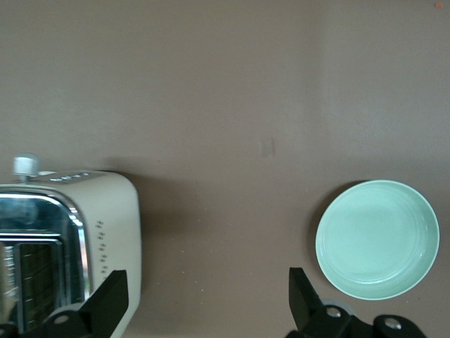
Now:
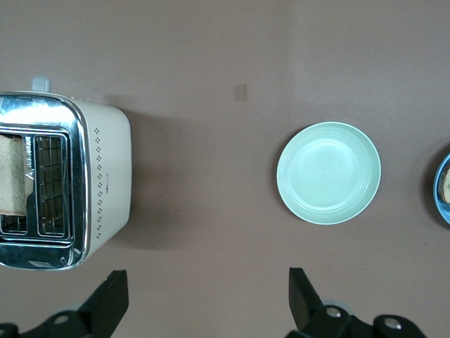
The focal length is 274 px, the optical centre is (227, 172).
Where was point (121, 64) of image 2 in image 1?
[125, 121]
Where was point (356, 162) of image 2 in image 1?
[406, 223]
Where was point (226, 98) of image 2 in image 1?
[250, 155]
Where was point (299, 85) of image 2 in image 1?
[335, 137]
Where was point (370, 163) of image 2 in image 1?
[424, 224]
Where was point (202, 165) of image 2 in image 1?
[225, 235]
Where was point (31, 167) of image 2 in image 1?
[15, 285]
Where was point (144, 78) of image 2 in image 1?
[152, 136]
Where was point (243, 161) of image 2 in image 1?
[273, 228]
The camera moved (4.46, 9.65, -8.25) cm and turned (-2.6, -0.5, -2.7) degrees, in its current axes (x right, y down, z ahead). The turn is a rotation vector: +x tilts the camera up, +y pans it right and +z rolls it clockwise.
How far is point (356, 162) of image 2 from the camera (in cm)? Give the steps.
In image 1: (406, 223)
Lens distortion: small
Corrected for the turn = (406, 223) rotated by (2.6, 0.5, 2.7) degrees = (406, 219)
Disparity in y = 219 - 162 = 57 px
Pixels from centre = 219 - 172 = 47 px
Depth = (focal length * move down - pixels from centre * move ahead) / disparity = (274 * 9.65 - 47 * (-8.25)) / 57 = (2644.1 - (-387.75)) / 57 = 3031.85 / 57 = 53.2 cm
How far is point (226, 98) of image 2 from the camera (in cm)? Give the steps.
In image 1: (250, 155)
Lens distortion: small
Corrected for the turn = (250, 155) rotated by (2.6, 0.5, 2.7) degrees = (254, 144)
Disparity in y = 144 - 98 = 46 px
Pixels from centre = 144 - 172 = -28 px
Depth = (focal length * move down - pixels from centre * move ahead) / disparity = (274 * 9.65 - (-28) * (-8.25)) / 46 = (2644.1 - 231) / 46 = 2413.1 / 46 = 52.5 cm
